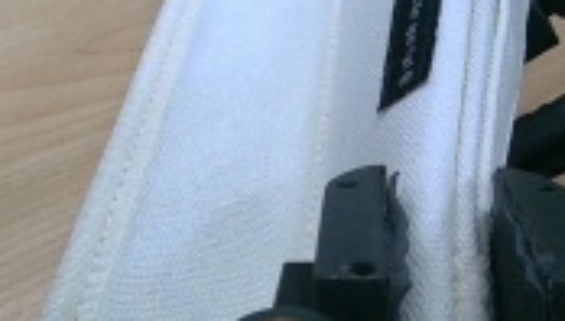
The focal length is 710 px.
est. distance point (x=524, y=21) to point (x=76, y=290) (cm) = 12
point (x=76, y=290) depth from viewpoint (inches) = 7
